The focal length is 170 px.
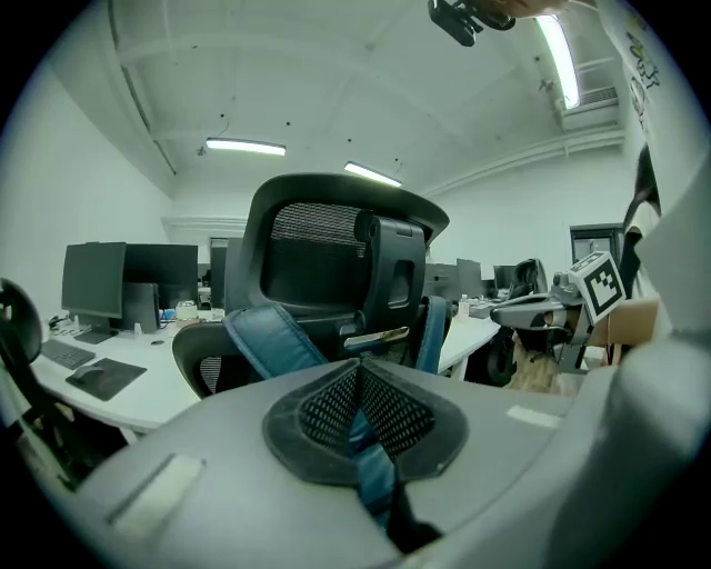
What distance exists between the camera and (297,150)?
2.397m

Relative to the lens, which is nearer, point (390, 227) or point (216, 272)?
point (390, 227)

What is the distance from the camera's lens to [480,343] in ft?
2.164

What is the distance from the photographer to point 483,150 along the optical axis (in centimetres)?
198.0

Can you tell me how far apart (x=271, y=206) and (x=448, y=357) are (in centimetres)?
67.3

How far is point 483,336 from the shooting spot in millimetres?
702

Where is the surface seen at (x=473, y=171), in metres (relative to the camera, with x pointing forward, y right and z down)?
(2.065, 1.872, -1.757)

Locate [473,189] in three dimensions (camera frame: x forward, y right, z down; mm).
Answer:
(2311, 2007, -1579)

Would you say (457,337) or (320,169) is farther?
(320,169)

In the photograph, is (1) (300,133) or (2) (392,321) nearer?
(2) (392,321)

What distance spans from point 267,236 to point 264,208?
3.3cm

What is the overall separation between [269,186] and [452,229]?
10.877 ft

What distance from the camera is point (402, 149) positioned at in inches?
95.19

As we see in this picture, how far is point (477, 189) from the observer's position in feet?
7.427

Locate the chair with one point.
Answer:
(333,256)

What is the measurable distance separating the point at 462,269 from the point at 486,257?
1.698 metres

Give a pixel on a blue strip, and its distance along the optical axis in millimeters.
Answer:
(271, 339), 154 millimeters

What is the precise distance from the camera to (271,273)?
0.648 ft

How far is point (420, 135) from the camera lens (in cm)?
203.0
